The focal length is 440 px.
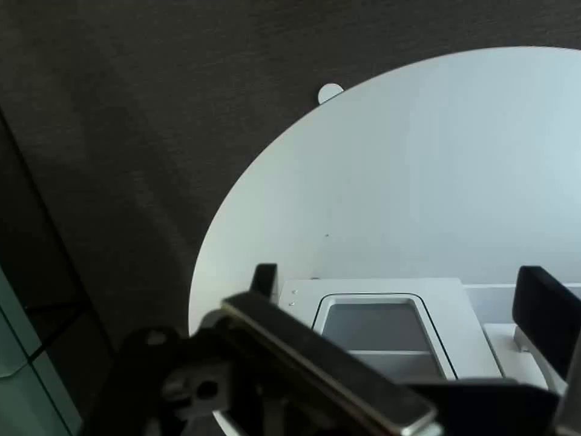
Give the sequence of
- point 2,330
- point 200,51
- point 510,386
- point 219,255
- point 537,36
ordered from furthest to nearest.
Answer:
point 2,330 → point 200,51 → point 537,36 → point 219,255 → point 510,386

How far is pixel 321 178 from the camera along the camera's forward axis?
2.191 ft

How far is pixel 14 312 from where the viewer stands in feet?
6.230

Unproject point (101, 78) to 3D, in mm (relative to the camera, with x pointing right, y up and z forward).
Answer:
(-659, 488, 1597)

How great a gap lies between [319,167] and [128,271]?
144.0 cm

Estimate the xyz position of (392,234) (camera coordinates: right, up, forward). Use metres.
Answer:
(0.159, -0.026, 0.682)

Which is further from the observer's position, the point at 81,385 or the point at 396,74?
the point at 81,385

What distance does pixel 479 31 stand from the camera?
4.320ft

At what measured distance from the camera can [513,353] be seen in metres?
0.464

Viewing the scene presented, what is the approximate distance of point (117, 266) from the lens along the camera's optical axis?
6.168 ft

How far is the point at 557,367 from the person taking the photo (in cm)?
13.4

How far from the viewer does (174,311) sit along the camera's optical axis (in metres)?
1.919

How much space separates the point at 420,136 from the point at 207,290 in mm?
438

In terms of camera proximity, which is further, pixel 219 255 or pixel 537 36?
pixel 537 36

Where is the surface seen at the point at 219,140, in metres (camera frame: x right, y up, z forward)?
(-0.249, 0.277, 1.597)

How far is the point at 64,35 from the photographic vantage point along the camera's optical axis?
1566 millimetres

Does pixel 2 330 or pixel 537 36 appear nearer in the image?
pixel 537 36

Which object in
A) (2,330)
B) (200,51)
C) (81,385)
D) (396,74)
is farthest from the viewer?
(81,385)

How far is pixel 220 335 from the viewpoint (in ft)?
0.356

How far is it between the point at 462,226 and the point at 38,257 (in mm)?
1836

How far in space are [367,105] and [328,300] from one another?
278mm

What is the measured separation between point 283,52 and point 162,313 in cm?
118.5

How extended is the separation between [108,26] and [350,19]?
80.6 centimetres
